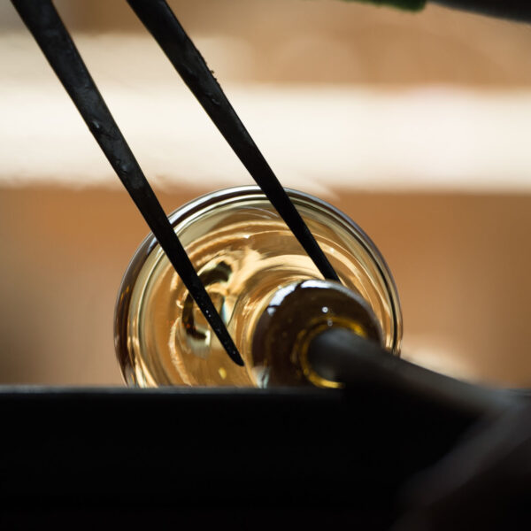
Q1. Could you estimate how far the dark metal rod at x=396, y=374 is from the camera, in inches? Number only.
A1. 13.2

